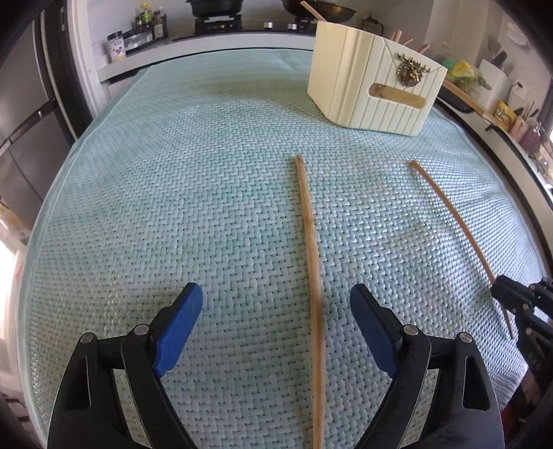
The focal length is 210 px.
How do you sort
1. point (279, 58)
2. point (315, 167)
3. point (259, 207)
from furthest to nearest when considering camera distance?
point (279, 58), point (315, 167), point (259, 207)

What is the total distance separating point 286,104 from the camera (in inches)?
9.63

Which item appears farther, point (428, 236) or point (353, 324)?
point (428, 236)

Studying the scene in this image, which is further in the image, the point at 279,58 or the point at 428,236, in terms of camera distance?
the point at 279,58

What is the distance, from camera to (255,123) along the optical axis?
217 mm

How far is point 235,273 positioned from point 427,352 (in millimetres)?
108

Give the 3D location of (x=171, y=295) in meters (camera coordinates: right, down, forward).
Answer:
(-0.062, 0.040, 0.114)

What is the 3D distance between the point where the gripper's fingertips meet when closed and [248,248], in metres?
0.03

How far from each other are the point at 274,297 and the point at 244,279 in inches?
0.83

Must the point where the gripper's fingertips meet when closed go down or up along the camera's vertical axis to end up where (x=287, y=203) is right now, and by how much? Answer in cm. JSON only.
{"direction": "up", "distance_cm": 5.3}

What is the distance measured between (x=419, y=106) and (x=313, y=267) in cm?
25.2

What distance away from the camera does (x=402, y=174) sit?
0.608ft

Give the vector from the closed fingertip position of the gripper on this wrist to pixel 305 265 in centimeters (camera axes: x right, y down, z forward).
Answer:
(2.0, -1.2, 0.1)

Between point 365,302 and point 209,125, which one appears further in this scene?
point 209,125

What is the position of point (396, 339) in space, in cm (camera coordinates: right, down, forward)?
(4.6, 4.2, 6.4)

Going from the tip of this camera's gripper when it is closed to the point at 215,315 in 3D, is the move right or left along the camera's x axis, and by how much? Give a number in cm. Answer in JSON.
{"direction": "left", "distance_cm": 3.3}

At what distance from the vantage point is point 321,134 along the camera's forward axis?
0.696 ft

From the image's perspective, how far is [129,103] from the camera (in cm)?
25.9

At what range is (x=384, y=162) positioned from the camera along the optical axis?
191 mm

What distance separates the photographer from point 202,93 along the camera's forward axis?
26.3 cm

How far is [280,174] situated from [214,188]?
0.05 meters

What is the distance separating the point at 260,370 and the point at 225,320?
3.4 cm

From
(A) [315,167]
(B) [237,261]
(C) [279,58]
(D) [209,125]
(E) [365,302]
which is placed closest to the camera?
(E) [365,302]

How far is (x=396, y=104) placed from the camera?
0.637 ft

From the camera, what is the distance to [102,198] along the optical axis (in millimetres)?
149

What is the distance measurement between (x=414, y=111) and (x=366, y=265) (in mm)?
225

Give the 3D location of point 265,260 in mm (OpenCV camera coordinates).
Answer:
(-6, 19, 131)
